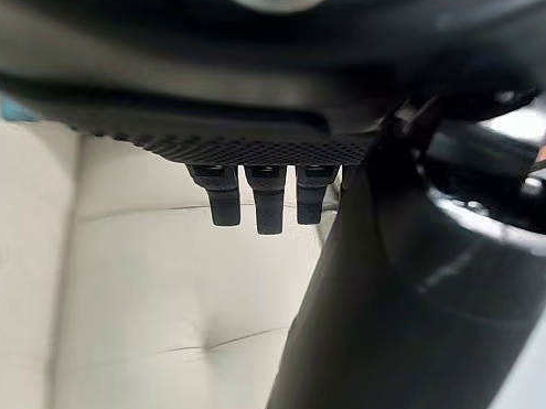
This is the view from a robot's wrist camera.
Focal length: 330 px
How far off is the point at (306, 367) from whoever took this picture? It's about 8.9cm away.
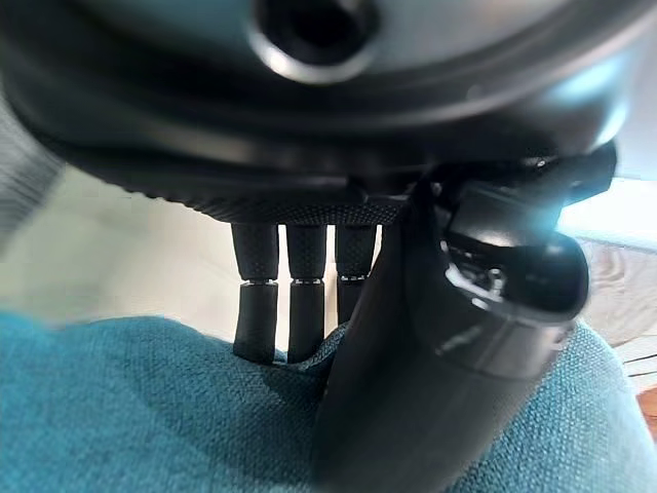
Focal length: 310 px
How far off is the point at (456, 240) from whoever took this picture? It's about 6.4cm away.
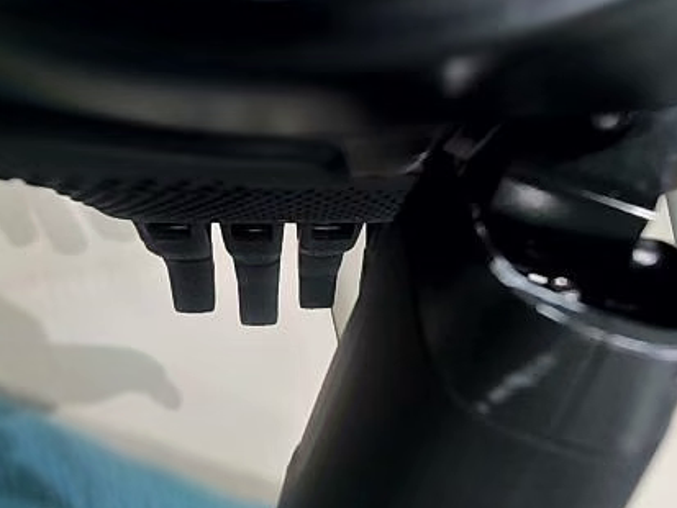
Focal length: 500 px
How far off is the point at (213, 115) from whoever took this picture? It's about 5.9cm away.
